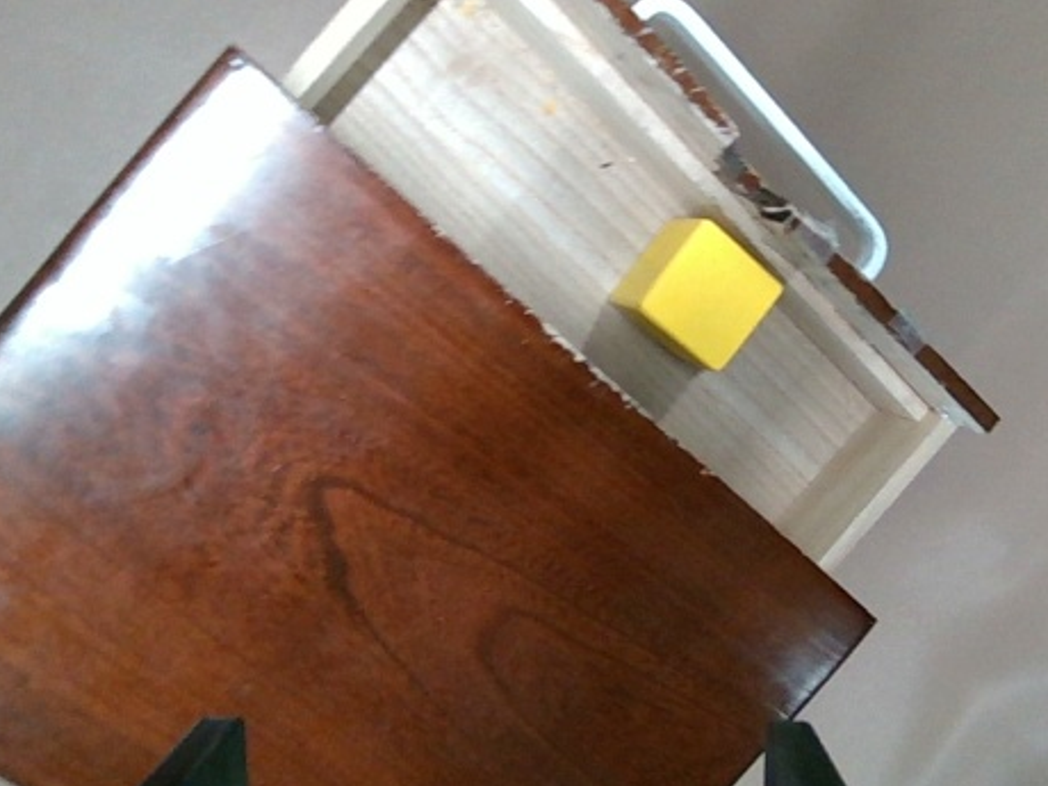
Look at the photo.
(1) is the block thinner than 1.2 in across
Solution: No
